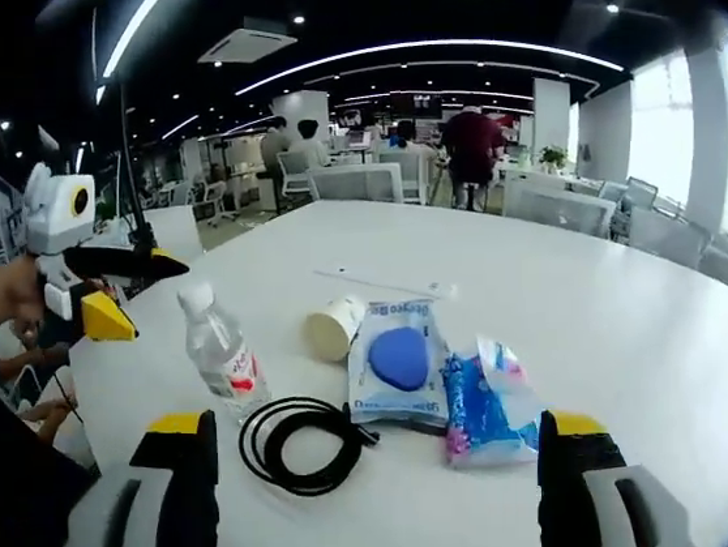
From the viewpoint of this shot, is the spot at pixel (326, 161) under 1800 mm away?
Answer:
No
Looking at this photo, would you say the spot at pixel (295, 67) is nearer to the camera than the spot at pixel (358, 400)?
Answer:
No
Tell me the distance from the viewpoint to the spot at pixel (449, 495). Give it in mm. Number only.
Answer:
187
